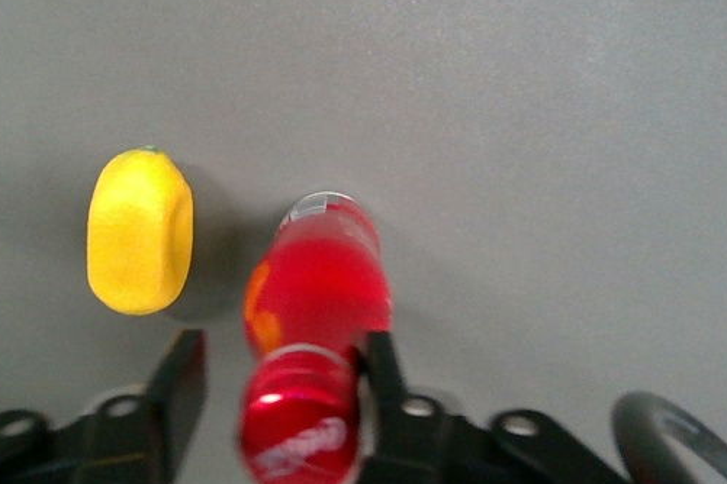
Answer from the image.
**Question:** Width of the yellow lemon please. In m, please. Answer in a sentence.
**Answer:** The span of the yellow lemon from edge to edge is 0.048 meters.

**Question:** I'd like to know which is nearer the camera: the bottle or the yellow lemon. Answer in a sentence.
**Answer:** From the camera's viewpoint, the closer of the bottle and the yellow lemon is the bottle.

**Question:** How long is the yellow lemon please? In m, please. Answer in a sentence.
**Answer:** Measured along its longest side, the yellow lemon is about 0.075 meters.

